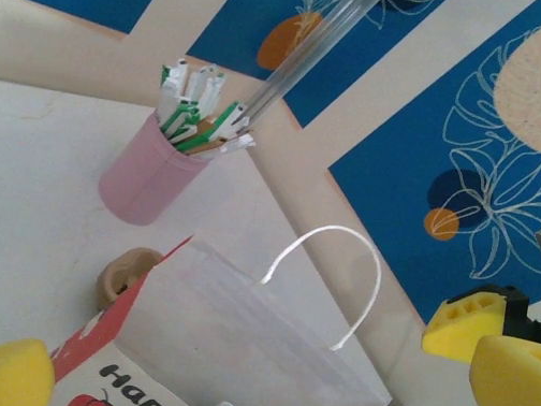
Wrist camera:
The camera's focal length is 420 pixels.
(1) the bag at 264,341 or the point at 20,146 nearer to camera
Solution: the bag at 264,341
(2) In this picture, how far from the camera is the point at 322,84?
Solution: 37.0 in
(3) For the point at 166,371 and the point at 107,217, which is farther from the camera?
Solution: the point at 107,217
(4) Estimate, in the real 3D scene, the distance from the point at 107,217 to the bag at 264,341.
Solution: 13.9 in
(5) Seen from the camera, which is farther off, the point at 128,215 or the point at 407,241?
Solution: the point at 407,241
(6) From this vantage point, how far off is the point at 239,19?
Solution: 30.3 in
